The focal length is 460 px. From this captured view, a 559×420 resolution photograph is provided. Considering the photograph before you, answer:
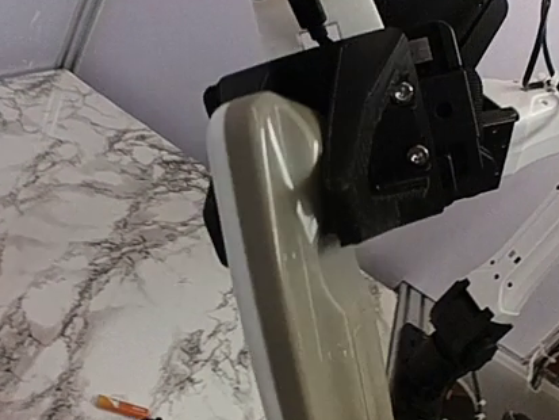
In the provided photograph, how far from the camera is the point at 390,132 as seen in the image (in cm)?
14.0

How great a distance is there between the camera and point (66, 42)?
75.3 cm

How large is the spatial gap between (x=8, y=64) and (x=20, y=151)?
24.1 cm

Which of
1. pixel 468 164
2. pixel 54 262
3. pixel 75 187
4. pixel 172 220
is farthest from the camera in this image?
pixel 172 220

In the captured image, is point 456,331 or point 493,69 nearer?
point 456,331

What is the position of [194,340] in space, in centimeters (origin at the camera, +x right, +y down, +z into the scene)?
(-8.6, 12.9, 43.7)

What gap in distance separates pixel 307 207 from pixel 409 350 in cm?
53.9

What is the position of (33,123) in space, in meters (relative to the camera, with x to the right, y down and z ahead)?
(-0.349, -0.119, 0.576)

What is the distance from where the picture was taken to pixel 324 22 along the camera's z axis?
157 millimetres

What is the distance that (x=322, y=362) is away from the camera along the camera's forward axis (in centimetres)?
9.6

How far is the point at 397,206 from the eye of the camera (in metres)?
0.13

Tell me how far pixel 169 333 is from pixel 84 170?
0.851 feet

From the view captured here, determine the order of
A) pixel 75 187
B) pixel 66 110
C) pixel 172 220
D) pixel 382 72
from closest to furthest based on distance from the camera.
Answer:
pixel 382 72, pixel 75 187, pixel 172 220, pixel 66 110

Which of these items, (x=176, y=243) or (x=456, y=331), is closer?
(x=456, y=331)

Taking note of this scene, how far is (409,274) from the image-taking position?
2.417 ft

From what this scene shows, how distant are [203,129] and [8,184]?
1.185ft

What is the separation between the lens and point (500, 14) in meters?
0.22

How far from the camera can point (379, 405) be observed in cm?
11.9

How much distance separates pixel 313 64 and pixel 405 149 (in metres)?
0.04

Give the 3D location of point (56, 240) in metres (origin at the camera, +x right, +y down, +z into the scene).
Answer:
(-0.236, 0.032, 0.444)

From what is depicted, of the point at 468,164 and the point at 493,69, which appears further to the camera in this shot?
the point at 493,69

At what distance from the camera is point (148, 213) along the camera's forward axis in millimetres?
559

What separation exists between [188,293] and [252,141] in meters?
0.42
